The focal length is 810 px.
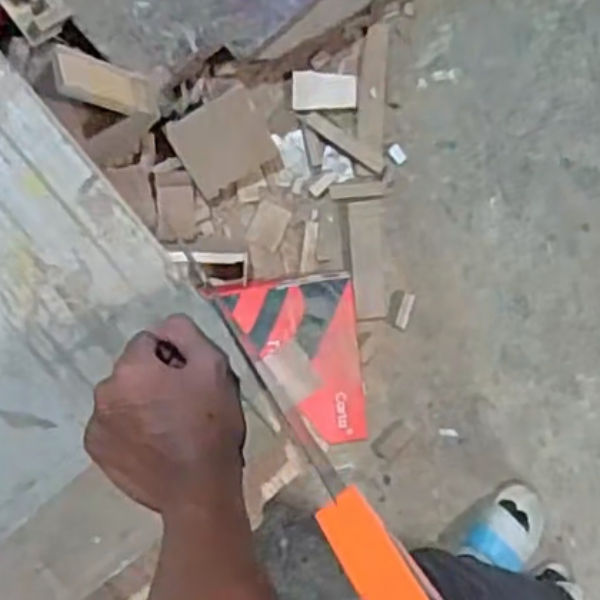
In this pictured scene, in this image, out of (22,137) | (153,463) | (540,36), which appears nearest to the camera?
(153,463)

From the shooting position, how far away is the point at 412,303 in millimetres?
1244

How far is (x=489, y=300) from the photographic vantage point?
1.249 m

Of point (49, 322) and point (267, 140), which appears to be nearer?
point (49, 322)

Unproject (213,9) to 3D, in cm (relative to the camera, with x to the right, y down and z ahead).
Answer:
(-11.5, -39.4, 113.4)

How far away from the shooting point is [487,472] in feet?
4.199

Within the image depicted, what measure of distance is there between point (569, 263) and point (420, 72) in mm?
371

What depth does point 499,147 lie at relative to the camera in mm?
1229

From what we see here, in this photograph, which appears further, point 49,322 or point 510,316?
point 510,316

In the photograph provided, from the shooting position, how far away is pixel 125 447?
1.598ft

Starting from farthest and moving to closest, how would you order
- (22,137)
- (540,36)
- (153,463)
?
(540,36)
(22,137)
(153,463)

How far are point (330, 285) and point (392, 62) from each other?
0.348m

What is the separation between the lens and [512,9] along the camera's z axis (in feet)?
3.985

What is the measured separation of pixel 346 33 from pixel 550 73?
1.040 ft

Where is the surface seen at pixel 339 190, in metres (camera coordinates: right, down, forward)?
(0.062, -0.166, 1.241)

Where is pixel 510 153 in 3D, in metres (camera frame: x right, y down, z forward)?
(0.324, -0.225, 1.230)

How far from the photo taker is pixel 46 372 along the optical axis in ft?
1.894

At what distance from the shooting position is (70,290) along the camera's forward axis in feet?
1.884

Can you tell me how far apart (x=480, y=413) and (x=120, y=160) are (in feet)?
2.189

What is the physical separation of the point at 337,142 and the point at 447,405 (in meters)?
0.445

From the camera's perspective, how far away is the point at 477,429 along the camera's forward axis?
127.4 cm

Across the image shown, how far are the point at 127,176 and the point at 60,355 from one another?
0.655 metres

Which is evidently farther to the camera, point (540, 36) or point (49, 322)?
point (540, 36)
